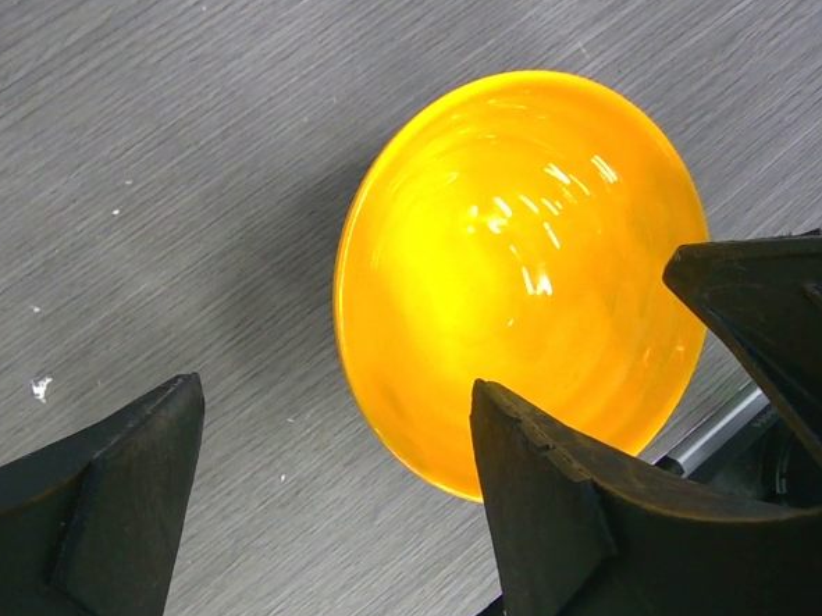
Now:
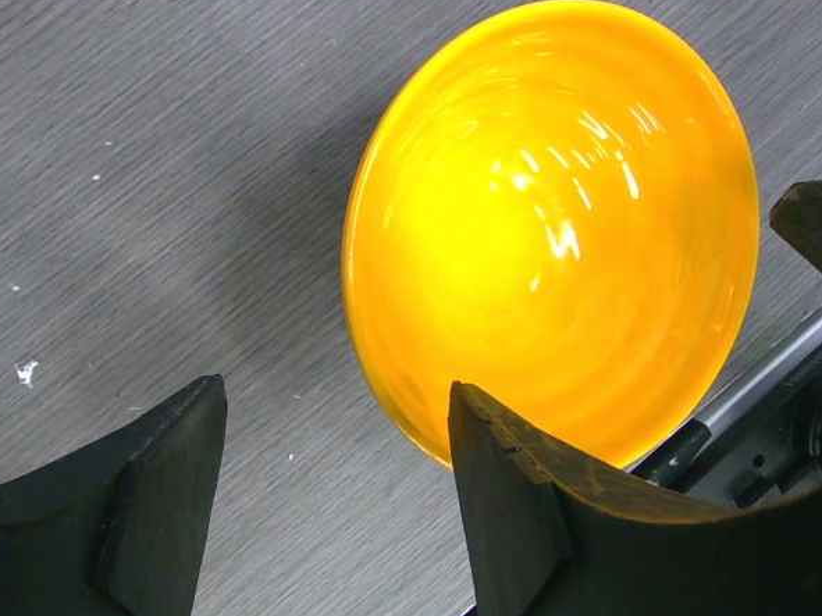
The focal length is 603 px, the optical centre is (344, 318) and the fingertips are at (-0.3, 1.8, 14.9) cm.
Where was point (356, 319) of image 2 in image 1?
[345, 344]
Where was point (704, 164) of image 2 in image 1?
[660, 215]
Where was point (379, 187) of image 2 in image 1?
[368, 225]
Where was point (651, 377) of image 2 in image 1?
[617, 406]
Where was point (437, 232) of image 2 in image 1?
[422, 269]
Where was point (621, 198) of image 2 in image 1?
[587, 240]
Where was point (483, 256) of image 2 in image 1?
[464, 292]
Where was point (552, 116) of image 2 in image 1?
[524, 168]
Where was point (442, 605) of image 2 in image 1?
out of view
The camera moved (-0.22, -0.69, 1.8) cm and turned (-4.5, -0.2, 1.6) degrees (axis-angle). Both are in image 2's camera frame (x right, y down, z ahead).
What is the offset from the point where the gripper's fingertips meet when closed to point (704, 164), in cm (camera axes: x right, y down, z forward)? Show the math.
In image 1: (660, 215)
Lens distortion: small
Without the rotation = (660, 215) rotated by (4.5, 0.2, -1.6) degrees = (664, 156)
Parallax in x = 664 - 704 = -40 px
Pixels from centre = 664 - 344 = 320 px
Depth = (focal length · move right - pixels from centre · move ahead) / parallax = (603 · (-0.22) - 320 · 1.8) / (-40) = (-132.66 - 576) / (-40) = -708.66 / (-40) = 17.7 cm
Right of the camera ≈ 10.7 cm
Down from the camera ≈ -4.6 cm
Offset = (right, down, depth) - fingertips = (10.7, -4.6, 17.7) - (-0.3, 1.8, 14.9) = (11.0, -6.4, 2.8) cm
Between the fingers? no
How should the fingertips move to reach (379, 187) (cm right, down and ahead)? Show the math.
In image 1: (368, 225)
Lens distortion: small
Without the rotation = (368, 225) rotated by (4.5, 0.2, -1.6) degrees = (367, 175)
Parallax in x = 367 - 379 = -12 px
Pixels from centre = 367 - 344 = 23 px
Depth = (focal length · move right - pixels from centre · move ahead) / parallax = (603 · (-0.22) - 23 · 1.8) / (-12) = (-132.66 - 41.4) / (-12) = -174.06 / (-12) = 14.5 cm
Right of the camera = (x - centre x) · depth / focal length = (379 - 344) · 14.5 / 603 = 0.8 cm
Down from the camera = (y - centre y) · depth / focal length = (187 - 318) · 14.5 / 603 = -3.2 cm
Offset = (right, down, depth) - fingertips = (0.8, -3.2, 14.5) - (-0.3, 1.8, 14.9) = (1.1, -5.0, -0.4) cm
Between the fingers? no
